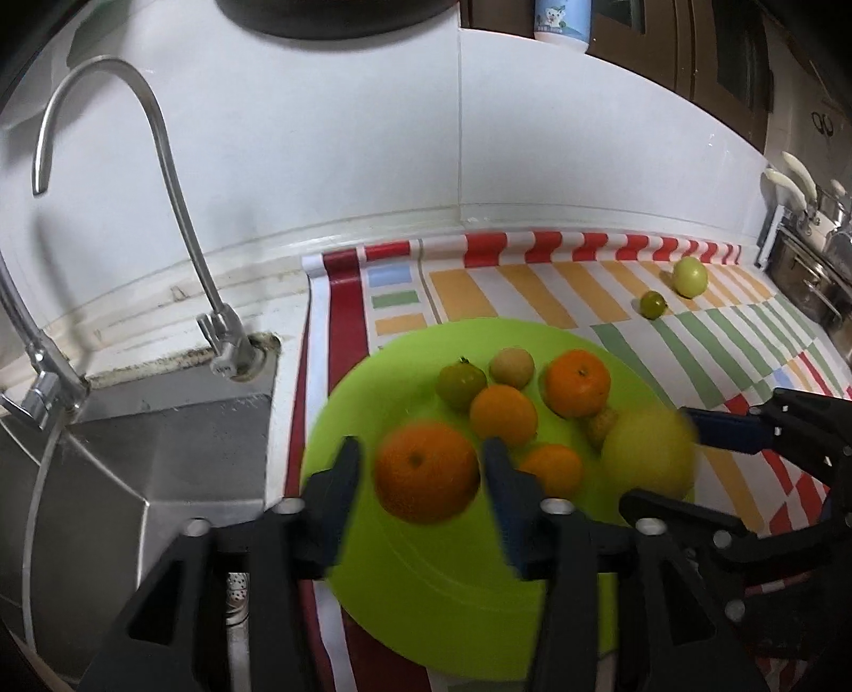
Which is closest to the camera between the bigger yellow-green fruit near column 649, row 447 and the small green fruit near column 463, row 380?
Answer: Of the bigger yellow-green fruit near column 649, row 447 and the small green fruit near column 463, row 380, the camera is closer to the bigger yellow-green fruit.
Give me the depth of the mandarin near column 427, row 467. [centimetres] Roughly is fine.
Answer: The mandarin near column 427, row 467 lies at roughly 10 centimetres from the camera.
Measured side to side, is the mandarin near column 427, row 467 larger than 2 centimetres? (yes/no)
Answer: yes
